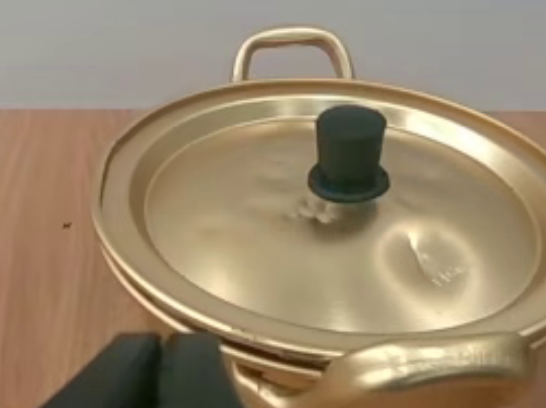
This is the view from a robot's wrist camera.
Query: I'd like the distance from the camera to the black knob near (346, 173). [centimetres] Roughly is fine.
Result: 28 centimetres.
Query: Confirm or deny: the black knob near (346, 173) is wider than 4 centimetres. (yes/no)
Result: No.
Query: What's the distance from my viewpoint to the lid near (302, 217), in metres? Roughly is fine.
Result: 0.27 metres.
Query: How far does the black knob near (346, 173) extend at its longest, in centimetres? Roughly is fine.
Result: 3 centimetres.
